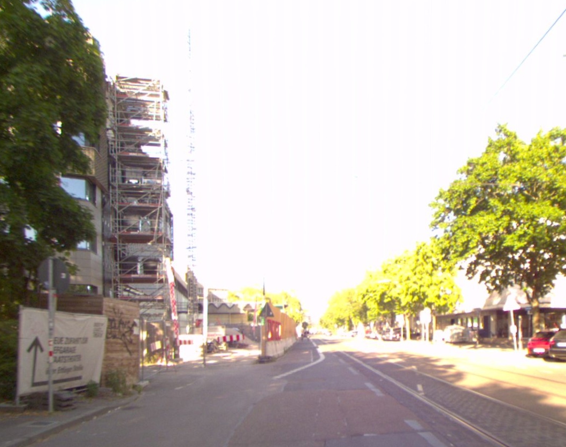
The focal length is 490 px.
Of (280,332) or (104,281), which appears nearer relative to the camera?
(280,332)

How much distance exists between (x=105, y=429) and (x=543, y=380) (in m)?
12.7

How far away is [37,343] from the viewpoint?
10082 millimetres

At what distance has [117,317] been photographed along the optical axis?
13775 mm

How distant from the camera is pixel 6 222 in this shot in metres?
10.3

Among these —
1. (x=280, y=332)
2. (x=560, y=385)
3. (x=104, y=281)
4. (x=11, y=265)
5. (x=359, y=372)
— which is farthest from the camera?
(x=104, y=281)

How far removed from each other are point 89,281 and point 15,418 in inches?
897

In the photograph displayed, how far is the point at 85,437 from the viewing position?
8249 mm

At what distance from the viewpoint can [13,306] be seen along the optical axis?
12.0 m

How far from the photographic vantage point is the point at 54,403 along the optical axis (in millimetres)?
9436

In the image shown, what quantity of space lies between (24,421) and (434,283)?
4201 cm

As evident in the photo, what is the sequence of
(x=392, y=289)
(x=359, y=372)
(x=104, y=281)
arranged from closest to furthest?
(x=359, y=372) < (x=104, y=281) < (x=392, y=289)

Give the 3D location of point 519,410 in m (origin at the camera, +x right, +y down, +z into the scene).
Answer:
(4.82, 3.72, 8.80)

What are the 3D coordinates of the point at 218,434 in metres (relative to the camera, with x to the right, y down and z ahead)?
(-1.06, 3.50, 7.72)

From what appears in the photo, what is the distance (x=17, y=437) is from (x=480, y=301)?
153ft

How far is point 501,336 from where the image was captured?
42.3 metres

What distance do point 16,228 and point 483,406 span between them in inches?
398

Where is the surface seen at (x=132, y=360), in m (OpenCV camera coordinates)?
(-4.33, 4.08, 14.40)

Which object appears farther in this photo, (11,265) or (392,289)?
(392,289)

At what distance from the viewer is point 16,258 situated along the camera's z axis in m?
11.0

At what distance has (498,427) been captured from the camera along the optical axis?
7.29m

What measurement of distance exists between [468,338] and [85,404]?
38566mm
